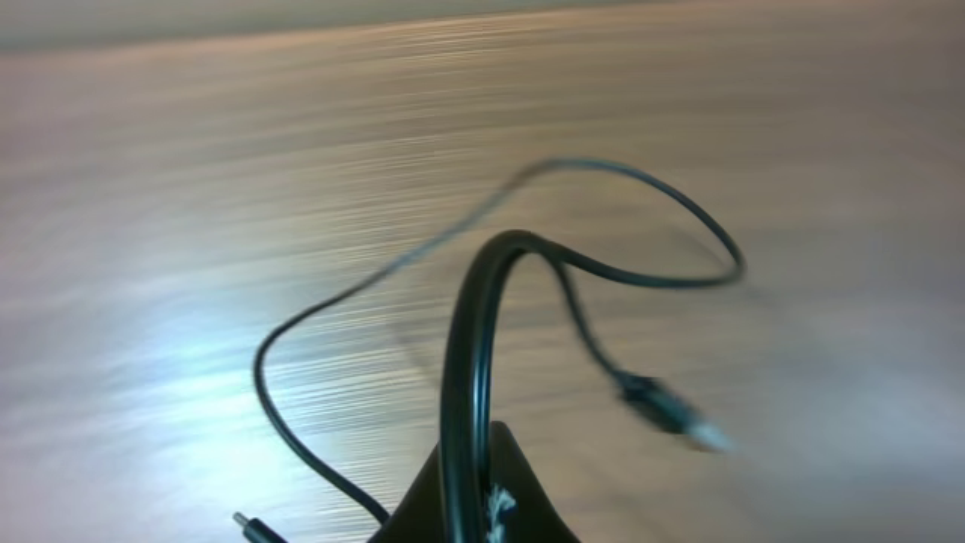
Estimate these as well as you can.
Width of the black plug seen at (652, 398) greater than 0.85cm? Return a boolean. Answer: True
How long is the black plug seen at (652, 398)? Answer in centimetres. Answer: ~6.8cm
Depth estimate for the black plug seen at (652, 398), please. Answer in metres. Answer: ~0.276m
